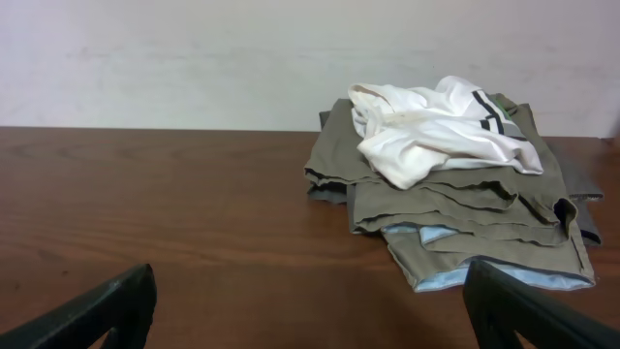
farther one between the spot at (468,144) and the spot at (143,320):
The spot at (468,144)
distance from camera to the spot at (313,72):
56 cm
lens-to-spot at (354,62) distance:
55 cm
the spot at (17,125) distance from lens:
64 cm
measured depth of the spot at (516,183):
33 cm
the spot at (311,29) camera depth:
53 cm
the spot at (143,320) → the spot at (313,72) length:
52 cm
